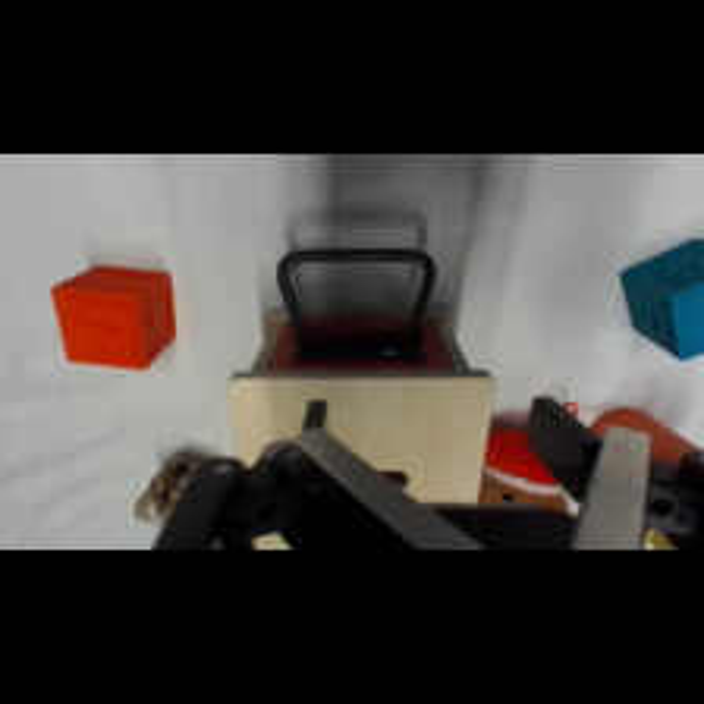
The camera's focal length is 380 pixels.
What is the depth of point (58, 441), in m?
0.37
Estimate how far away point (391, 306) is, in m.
0.31
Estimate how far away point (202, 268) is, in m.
0.30
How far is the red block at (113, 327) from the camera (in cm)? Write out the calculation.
Actual size: about 7.3 cm
Endpoints: (113, 268), (113, 366)
Size in the image = 366 - 268 = 98 px
Distance from the camera = focal length * actual size / size in the image = 380 * 7.3 / 98 = 28.3 cm
